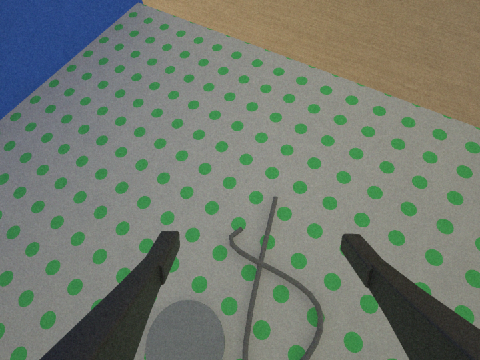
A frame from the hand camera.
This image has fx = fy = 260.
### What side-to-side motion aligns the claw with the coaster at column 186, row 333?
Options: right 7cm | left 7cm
left 7cm

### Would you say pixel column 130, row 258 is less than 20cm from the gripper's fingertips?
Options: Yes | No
No

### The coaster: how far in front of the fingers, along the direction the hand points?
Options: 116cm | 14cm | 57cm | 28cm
14cm

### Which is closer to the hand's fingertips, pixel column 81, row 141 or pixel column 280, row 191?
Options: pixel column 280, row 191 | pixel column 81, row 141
pixel column 280, row 191

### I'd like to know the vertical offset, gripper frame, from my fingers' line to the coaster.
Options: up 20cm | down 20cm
down 20cm

